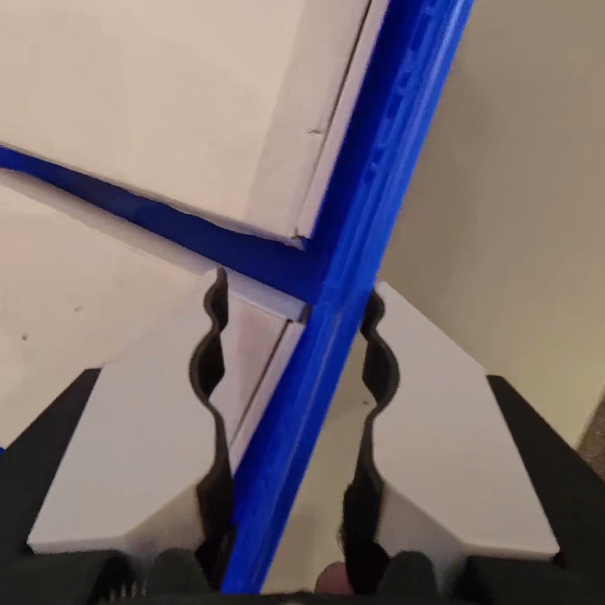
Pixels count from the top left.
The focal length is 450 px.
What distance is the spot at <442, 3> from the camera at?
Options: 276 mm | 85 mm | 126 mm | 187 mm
126 mm
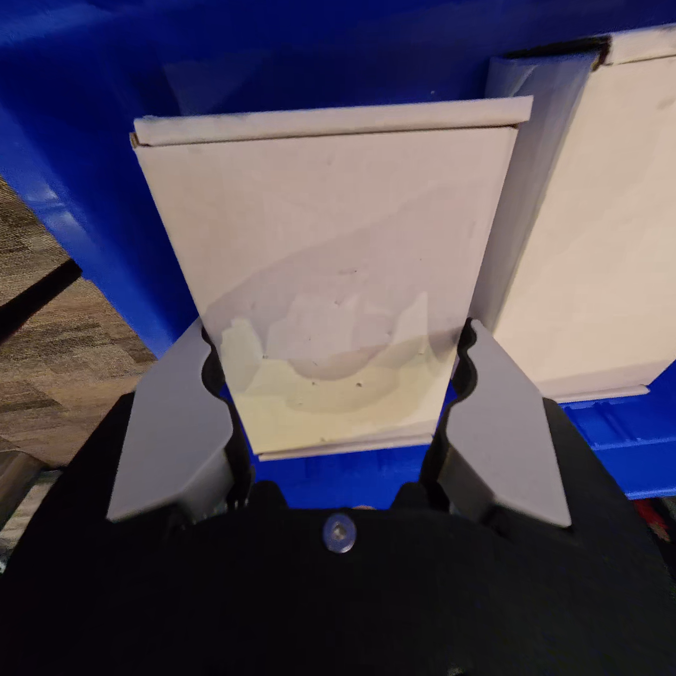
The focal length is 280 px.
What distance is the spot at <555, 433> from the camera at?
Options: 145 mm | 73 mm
73 mm
